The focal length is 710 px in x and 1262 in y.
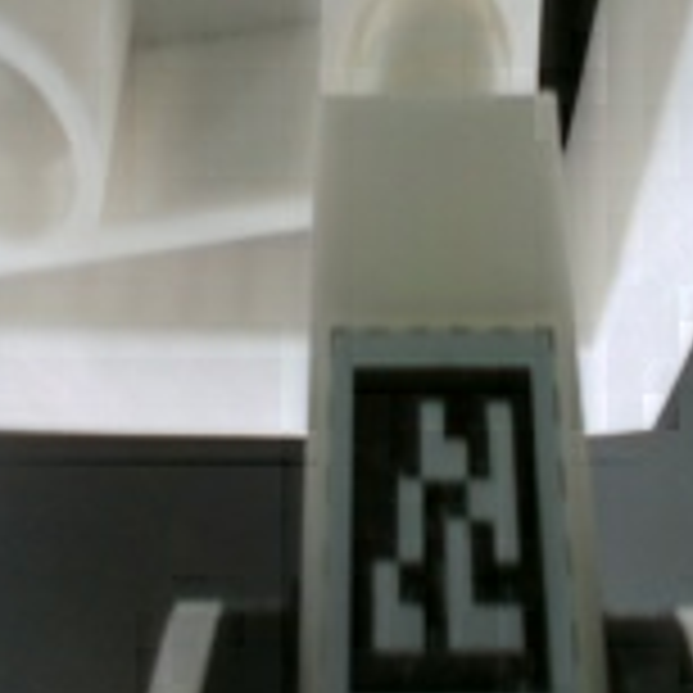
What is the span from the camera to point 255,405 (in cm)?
14.8

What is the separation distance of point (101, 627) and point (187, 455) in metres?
0.081

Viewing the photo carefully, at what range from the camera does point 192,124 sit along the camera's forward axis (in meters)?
0.134

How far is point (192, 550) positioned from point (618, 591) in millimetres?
150

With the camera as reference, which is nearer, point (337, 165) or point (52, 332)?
point (337, 165)

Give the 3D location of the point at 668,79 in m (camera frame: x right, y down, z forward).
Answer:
(0.049, -0.023, 0.105)

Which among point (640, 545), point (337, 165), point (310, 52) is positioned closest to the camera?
point (337, 165)

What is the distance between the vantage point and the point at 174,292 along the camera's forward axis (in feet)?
0.454

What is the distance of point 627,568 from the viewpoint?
0.814ft

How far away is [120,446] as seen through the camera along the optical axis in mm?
211

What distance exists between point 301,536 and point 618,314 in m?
0.129

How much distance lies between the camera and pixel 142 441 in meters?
0.210

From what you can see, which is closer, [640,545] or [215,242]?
[215,242]

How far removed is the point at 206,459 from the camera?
0.214 m

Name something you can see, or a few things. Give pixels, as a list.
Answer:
- round fitting [20,74]

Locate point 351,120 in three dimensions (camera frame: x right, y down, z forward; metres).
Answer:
(0.001, -0.015, 0.085)

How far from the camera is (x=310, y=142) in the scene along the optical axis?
0.129 m

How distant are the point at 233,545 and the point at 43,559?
62mm
